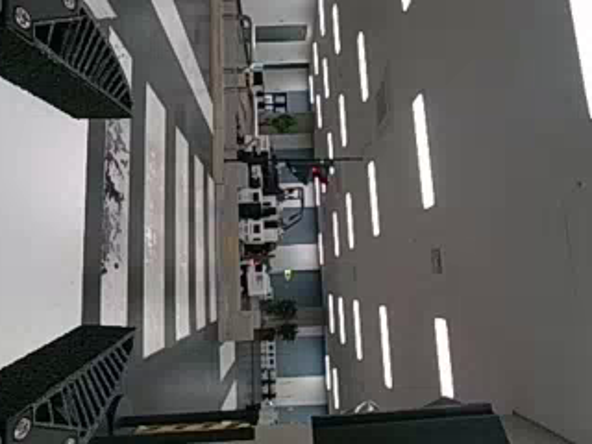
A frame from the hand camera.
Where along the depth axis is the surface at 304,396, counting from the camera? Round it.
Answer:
around 1469 cm
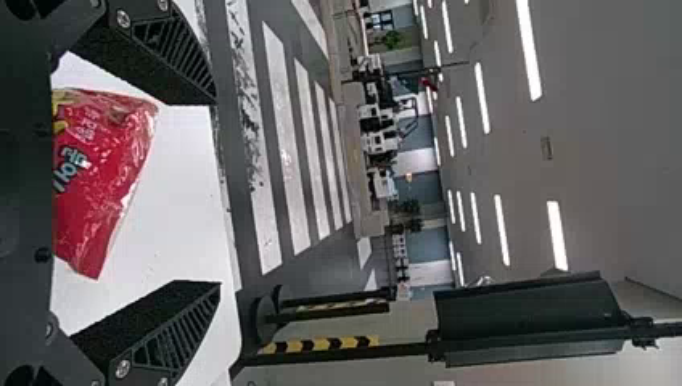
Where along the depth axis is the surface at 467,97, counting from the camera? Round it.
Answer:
around 752 cm
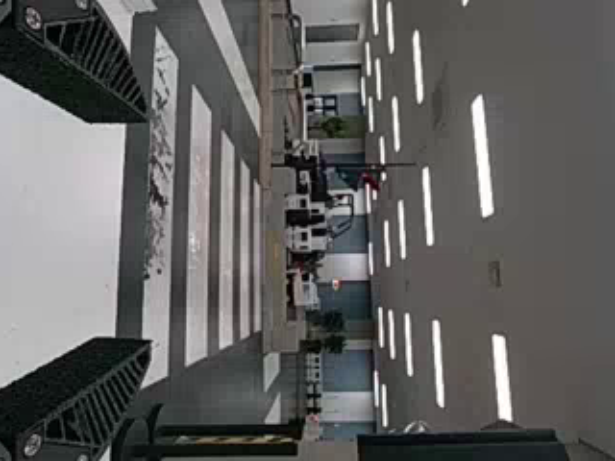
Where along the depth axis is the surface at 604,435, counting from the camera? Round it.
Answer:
around 248 cm
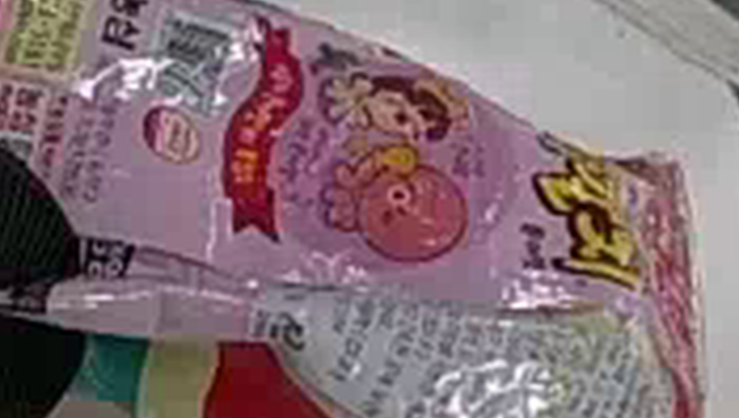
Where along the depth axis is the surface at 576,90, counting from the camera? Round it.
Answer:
around 60 cm
